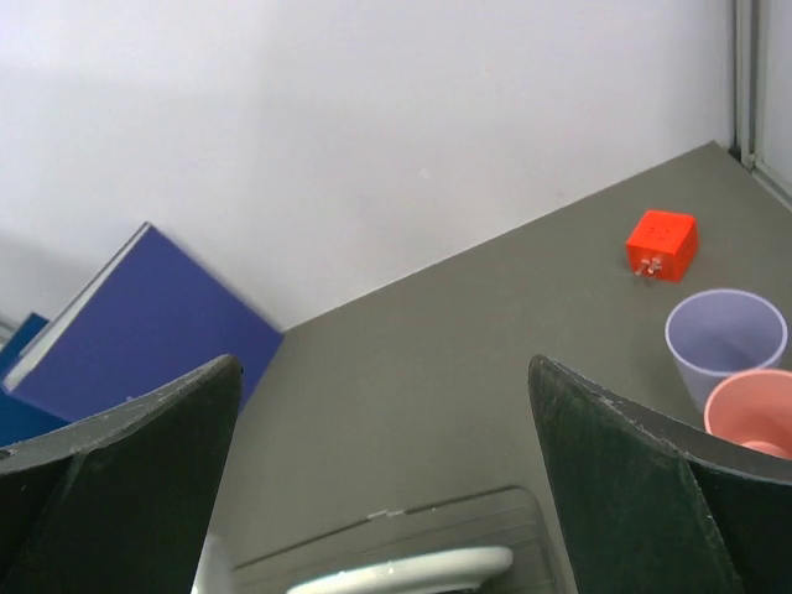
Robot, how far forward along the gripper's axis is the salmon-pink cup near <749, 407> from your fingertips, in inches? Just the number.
4.3
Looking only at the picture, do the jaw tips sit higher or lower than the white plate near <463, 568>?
higher
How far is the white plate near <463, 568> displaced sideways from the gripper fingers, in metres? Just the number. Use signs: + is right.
+0.055
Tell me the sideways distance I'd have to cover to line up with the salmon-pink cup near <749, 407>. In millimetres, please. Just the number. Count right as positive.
+302
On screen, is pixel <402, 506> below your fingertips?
yes
